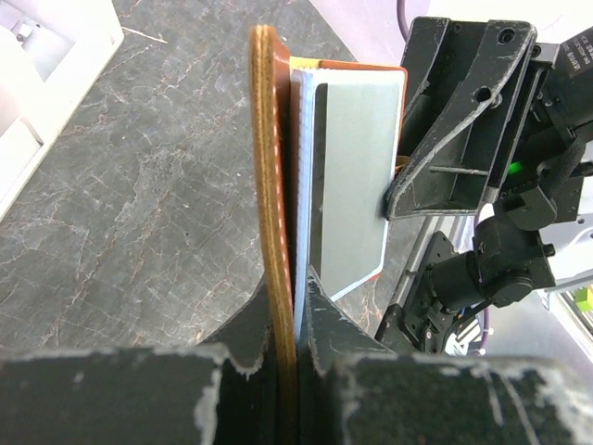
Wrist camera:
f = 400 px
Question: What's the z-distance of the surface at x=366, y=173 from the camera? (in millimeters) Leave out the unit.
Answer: 162

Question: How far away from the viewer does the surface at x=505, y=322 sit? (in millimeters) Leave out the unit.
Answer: 605

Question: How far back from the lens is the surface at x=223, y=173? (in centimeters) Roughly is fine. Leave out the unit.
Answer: 38

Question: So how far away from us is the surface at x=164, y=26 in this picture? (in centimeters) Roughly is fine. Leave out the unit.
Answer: 42

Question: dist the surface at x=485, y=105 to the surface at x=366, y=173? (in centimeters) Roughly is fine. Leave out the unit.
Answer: 8

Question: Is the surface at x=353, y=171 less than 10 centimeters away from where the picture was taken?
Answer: nope

